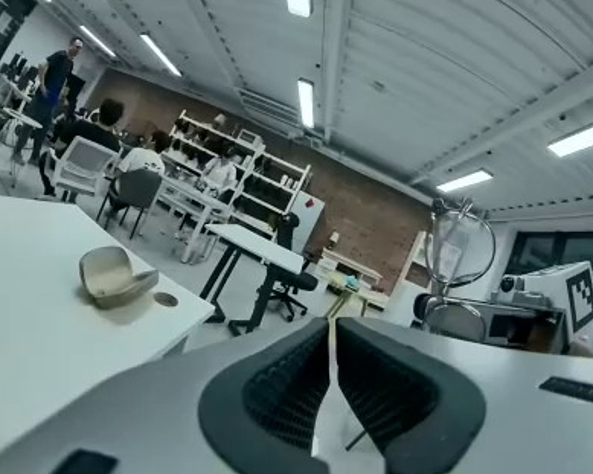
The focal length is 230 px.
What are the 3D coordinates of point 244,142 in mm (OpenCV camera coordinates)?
(-997, -1734, 4035)

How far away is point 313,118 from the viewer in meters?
3.157

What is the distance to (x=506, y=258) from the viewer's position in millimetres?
3283

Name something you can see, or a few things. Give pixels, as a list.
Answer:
- glasses (455, 250)

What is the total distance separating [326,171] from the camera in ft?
14.304

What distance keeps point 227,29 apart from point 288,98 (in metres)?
1.573

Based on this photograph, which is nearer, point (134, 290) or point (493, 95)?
point (134, 290)

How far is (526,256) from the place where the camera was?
3069 millimetres

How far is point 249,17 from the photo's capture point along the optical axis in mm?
2006

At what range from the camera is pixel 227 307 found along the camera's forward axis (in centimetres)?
212.3

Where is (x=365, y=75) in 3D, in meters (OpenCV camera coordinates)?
(0.767, -1.888, 2.200)

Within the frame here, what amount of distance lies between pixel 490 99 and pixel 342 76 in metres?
1.767

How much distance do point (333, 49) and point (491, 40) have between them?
4.686ft

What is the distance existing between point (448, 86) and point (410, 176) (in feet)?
8.275

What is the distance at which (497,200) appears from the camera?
324.3 cm

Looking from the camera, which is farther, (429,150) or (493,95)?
(429,150)

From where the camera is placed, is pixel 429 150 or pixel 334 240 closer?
pixel 429 150

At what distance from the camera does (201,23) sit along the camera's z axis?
218.6 centimetres
